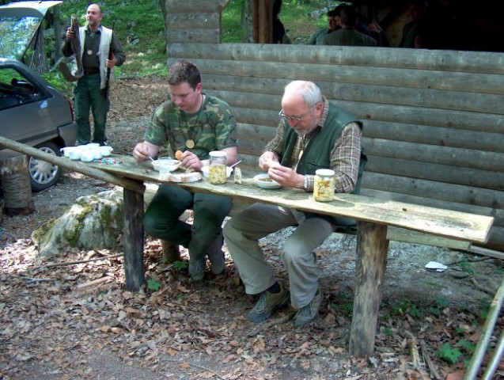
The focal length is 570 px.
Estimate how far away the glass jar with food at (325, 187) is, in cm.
366.6
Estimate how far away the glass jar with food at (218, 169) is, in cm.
405.9
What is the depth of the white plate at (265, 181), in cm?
397.3
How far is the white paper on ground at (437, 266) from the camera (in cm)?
532.0
